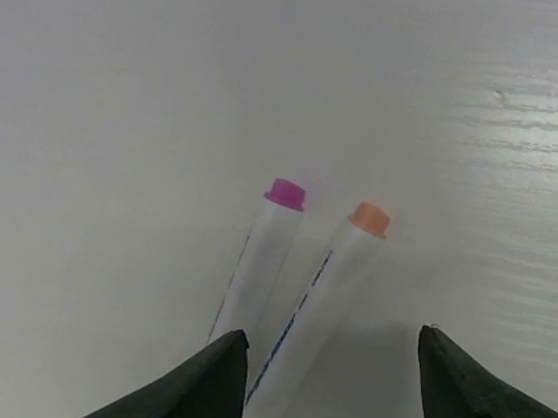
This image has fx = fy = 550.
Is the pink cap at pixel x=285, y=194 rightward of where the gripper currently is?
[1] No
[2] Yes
1
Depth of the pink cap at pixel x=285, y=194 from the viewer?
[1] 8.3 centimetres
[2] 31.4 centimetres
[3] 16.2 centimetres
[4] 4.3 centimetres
3
